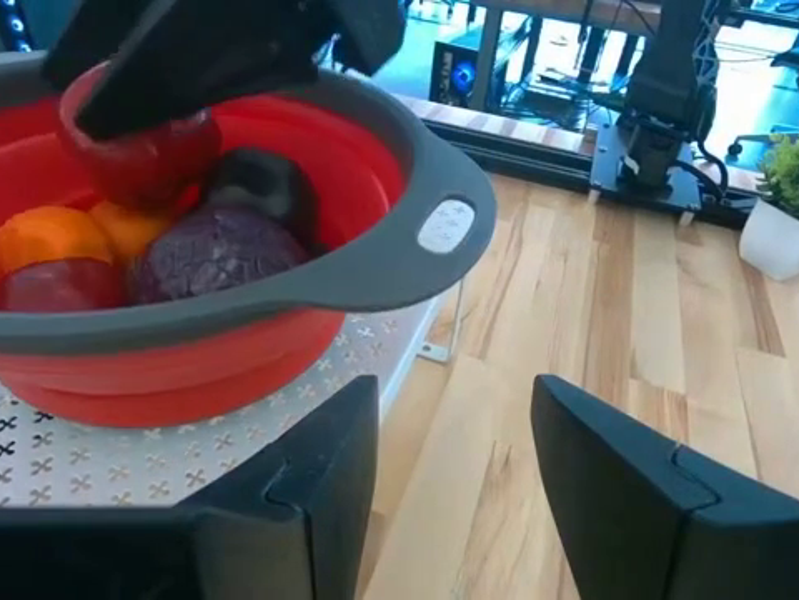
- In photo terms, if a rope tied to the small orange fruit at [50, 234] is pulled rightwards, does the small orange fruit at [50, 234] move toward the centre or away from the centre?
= toward the centre
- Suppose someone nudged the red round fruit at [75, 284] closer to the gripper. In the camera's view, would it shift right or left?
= right
